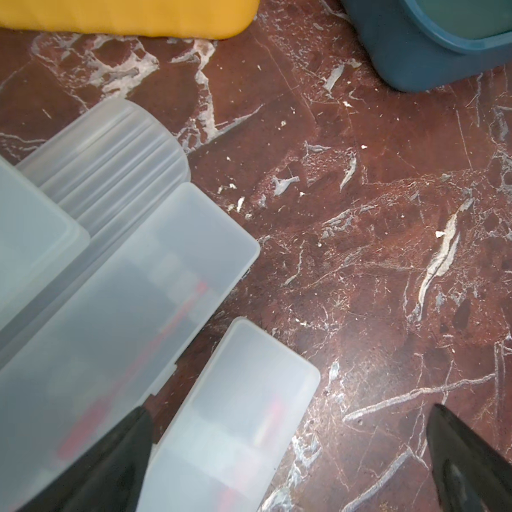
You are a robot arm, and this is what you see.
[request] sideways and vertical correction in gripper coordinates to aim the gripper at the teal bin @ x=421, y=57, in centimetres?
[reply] Shift 10.9cm to the right and 11.7cm up.
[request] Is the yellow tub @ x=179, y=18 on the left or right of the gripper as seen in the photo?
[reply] Going by the photo, left.
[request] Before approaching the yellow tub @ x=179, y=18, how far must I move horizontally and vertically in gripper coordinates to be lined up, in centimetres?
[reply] You'd move 7.8cm to the left and 13.7cm up.
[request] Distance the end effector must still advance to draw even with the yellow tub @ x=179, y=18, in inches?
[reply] Something like 7.6in.
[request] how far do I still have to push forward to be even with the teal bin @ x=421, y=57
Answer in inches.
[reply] About 8.5in along the axis.
